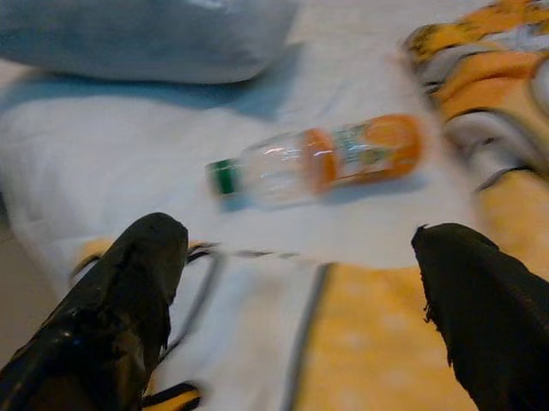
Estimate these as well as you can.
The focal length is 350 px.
I need the actual distance from the point at (28,198) to the bottle near (318,161), not the on-screen one. I need it in mm. 319
I need the actual distance from the point at (117,330) to the point at (6,153), not the on-screen one. I need it in mm. 488
I need the actual distance from the point at (373,85) to the point at (151,138), not the on-screen one. I need it in mm. 299
I need the actual distance from the point at (99,105) to the point at (179,117), not the on-screen one. I need it in mm. 116
which one closer to camera, the point at (373,85) or the point at (117,330)? point at (117,330)
I'd like the distance from the camera to the point at (151,138). I need it in mm. 384
Does the bottle near (318,161) fall at a range of less than 420 mm from the camera? Yes
Camera distance of the point at (28,198) in mm? 376
